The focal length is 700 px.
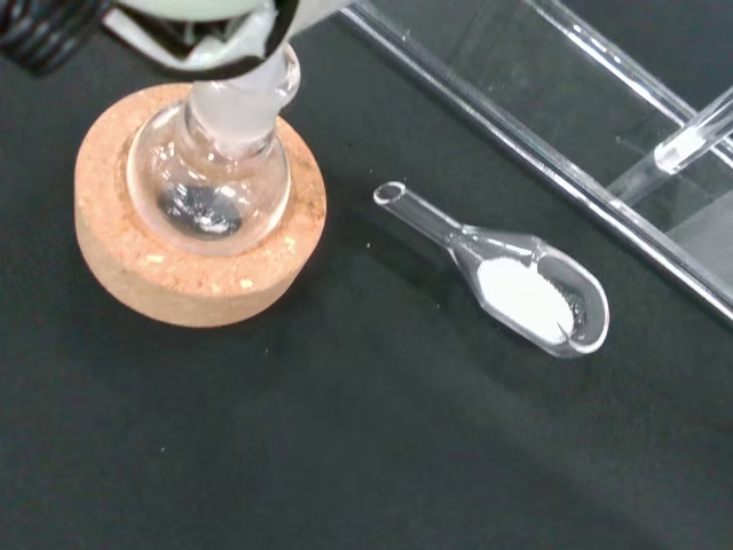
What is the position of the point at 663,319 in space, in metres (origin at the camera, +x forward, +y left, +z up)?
(0.318, -0.132, -0.019)

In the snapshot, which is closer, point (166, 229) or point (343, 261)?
point (166, 229)

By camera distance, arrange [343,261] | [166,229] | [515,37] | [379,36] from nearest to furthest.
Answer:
1. [166,229]
2. [343,261]
3. [379,36]
4. [515,37]

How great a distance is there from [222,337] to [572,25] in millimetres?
259

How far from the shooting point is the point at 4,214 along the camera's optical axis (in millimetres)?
227

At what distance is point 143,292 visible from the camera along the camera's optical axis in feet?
0.707

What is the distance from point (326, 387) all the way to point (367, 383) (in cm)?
1.5

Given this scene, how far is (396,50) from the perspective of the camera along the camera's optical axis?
12.68 inches

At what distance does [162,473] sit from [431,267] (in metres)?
0.128

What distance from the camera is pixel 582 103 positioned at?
352 mm

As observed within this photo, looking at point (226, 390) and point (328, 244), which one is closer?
point (226, 390)

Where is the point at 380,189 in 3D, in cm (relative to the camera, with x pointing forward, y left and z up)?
(27.5, -0.4, 3.4)

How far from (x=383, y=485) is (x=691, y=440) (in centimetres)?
14.2

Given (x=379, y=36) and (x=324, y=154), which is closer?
(x=324, y=154)

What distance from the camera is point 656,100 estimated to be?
0.373 m

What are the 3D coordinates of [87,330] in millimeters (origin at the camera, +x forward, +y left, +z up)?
(223, 89, -17)

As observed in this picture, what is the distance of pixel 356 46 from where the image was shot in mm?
315

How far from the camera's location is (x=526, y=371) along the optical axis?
278 mm

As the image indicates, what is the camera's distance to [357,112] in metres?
0.300

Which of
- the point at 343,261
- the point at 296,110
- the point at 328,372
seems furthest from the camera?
the point at 296,110

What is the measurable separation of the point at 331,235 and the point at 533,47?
0.164m

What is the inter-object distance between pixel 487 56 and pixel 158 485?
24.5cm

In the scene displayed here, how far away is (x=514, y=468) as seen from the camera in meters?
0.260
